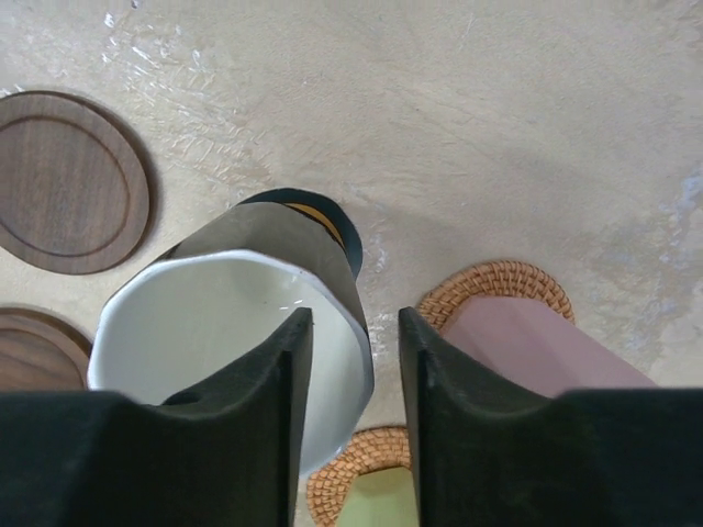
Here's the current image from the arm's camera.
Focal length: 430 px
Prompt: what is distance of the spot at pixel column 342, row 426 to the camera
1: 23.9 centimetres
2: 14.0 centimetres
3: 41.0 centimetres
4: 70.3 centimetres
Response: 2

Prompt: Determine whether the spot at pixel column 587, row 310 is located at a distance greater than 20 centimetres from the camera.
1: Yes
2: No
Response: 1

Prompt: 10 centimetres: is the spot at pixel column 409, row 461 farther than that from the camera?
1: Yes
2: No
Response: 1

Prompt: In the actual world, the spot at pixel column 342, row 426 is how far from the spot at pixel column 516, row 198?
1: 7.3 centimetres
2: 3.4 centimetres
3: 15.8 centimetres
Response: 3

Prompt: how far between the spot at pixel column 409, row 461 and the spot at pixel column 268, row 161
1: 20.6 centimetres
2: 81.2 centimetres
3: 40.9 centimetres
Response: 1

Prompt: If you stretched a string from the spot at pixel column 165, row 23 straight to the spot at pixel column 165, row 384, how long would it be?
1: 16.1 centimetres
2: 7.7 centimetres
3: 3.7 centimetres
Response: 1

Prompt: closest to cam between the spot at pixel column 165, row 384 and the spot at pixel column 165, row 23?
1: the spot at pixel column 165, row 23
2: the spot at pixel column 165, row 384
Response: 2

